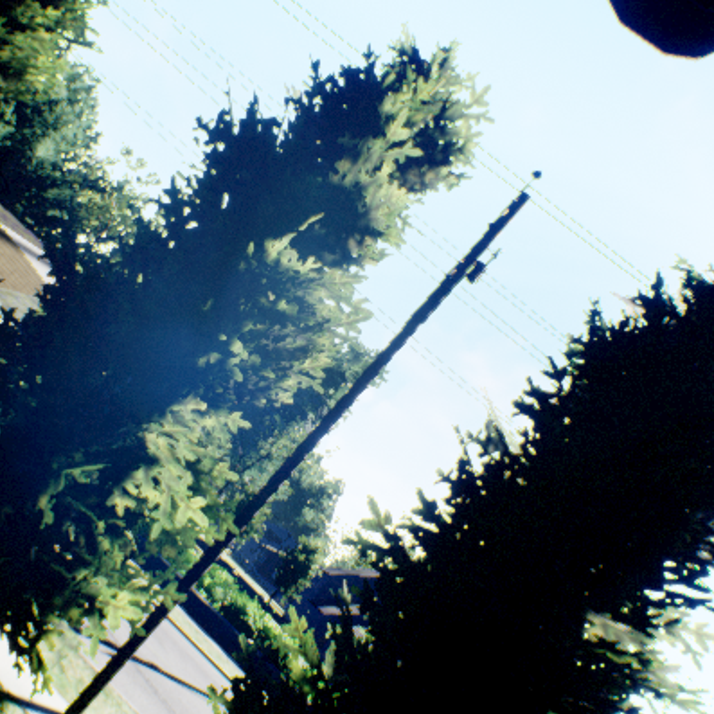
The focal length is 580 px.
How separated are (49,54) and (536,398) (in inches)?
351

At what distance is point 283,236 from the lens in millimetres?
6563

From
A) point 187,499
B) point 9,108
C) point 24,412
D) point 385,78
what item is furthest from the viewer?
point 9,108

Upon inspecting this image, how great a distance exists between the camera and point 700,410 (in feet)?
25.0

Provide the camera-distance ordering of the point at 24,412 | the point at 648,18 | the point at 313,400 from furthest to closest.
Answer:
the point at 313,400 > the point at 24,412 > the point at 648,18

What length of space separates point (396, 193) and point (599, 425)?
370 centimetres

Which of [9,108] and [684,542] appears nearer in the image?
[684,542]

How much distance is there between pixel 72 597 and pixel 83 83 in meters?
64.4

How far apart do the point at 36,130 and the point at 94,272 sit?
194ft

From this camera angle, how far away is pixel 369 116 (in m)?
7.09

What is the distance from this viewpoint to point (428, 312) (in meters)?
10.8

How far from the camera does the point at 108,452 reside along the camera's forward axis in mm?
6514

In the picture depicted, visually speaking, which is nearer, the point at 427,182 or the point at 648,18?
the point at 648,18

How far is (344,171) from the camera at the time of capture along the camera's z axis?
6.99 metres

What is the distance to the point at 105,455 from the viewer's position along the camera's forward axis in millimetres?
6673

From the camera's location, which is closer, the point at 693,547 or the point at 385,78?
the point at 693,547

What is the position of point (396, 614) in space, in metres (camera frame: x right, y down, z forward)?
(0.39, 2.85, 6.62)

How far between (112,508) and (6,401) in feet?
5.88

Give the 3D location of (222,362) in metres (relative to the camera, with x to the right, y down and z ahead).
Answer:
(-1.48, 0.04, 6.06)

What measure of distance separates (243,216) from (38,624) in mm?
4961

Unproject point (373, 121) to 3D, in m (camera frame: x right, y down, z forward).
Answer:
(0.16, -2.95, 7.11)

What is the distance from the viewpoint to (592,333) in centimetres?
854

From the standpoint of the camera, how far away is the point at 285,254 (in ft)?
22.5
